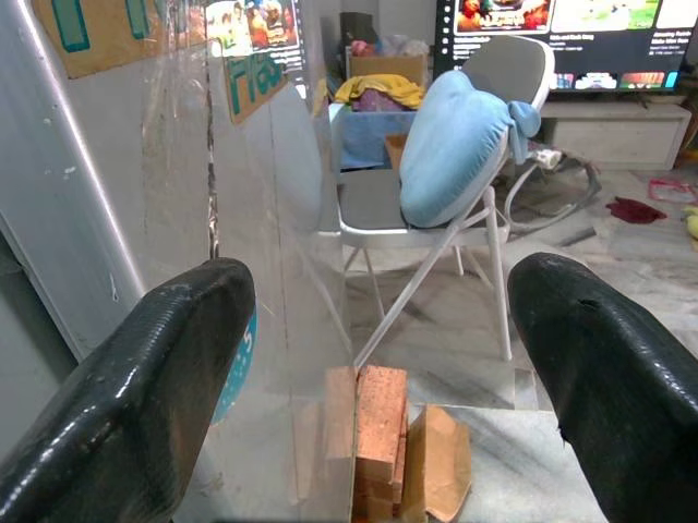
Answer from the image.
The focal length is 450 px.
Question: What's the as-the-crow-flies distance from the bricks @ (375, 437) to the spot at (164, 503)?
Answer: approximately 763 mm

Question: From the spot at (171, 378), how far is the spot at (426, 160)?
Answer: approximately 925 mm

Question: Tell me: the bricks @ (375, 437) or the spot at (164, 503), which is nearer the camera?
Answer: the spot at (164, 503)

